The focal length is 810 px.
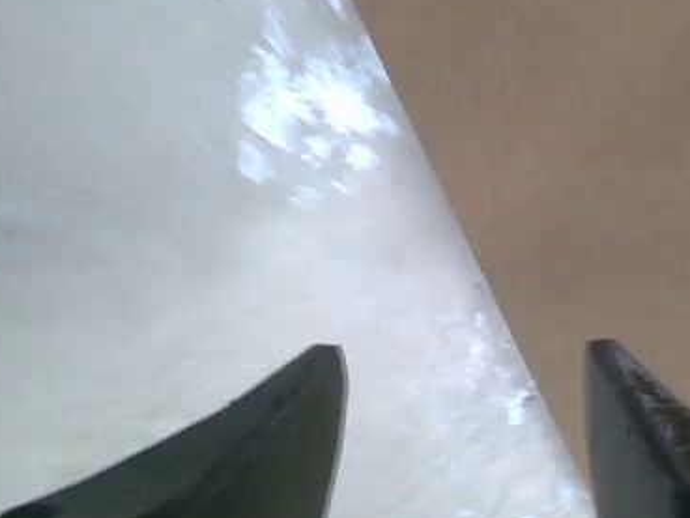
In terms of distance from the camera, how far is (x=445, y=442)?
26.9 cm

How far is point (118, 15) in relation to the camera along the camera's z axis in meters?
0.237

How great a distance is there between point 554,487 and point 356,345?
85 mm

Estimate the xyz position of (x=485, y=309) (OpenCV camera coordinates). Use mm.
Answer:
(45, 16, 251)

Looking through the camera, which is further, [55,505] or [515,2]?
[515,2]

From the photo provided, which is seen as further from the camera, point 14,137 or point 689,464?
point 14,137

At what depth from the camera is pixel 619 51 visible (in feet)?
0.692

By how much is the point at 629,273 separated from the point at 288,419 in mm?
156

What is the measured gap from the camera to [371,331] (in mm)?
259

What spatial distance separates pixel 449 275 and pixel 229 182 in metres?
0.072

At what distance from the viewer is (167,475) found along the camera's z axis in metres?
0.091

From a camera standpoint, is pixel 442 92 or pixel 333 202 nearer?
pixel 442 92

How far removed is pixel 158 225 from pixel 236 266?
0.026m

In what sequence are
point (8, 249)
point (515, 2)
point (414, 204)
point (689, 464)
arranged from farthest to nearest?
point (8, 249), point (414, 204), point (515, 2), point (689, 464)

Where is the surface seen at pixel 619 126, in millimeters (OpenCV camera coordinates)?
(78, -38, 218)

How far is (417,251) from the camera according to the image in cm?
24.7

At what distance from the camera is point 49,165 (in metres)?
0.255

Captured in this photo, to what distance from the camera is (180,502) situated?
8.2 centimetres

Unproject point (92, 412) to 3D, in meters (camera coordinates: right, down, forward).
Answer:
(-0.079, 0.049, 0.283)

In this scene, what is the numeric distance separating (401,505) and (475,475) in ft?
0.092

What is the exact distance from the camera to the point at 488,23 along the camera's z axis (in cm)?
21.6

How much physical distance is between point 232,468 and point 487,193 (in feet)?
0.513

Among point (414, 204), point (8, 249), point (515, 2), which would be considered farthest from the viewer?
point (8, 249)
